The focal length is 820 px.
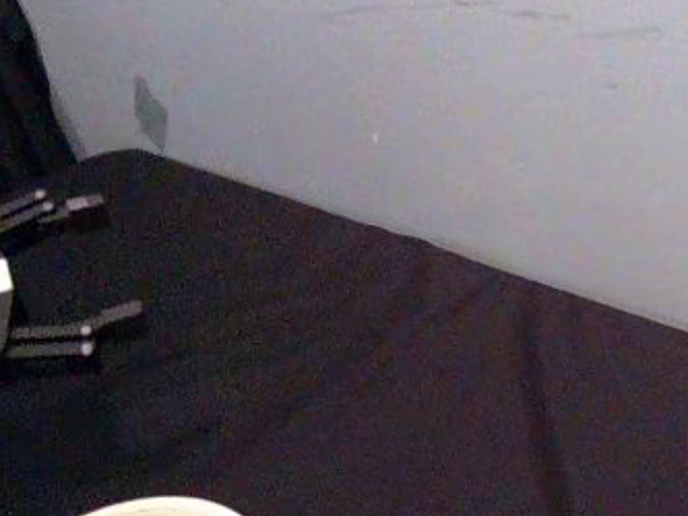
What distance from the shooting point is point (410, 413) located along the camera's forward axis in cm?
45.1

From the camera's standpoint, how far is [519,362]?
46.6 centimetres

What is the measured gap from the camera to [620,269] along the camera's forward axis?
0.49 meters

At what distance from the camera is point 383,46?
1.820ft

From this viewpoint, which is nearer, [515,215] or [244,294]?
[515,215]

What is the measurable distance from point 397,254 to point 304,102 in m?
0.15

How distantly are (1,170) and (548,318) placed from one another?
72.7cm

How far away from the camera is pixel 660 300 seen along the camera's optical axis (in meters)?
0.47

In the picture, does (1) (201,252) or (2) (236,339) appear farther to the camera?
(1) (201,252)

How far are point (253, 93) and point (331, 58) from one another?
0.12 m

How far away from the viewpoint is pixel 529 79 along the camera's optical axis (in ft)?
1.55

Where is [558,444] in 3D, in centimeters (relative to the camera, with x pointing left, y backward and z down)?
(-11.0, -40.3, 9.6)

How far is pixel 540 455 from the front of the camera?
15.77 inches

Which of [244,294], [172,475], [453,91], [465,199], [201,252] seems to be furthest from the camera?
[201,252]

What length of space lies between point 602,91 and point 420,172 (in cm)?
17.3

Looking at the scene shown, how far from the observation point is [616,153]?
0.45 metres

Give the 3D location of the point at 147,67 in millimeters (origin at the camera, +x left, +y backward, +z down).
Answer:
(179, -814, -176)

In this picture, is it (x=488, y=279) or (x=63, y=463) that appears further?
(x=488, y=279)

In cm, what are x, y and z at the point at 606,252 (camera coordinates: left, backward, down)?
(-16.2, -48.9, -0.4)

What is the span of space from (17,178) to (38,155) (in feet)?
0.12

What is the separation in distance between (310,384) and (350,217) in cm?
21.7

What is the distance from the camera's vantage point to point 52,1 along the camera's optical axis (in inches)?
35.08

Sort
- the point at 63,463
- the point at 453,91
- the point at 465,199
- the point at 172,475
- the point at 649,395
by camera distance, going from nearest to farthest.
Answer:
the point at 649,395 < the point at 172,475 < the point at 63,463 < the point at 453,91 < the point at 465,199
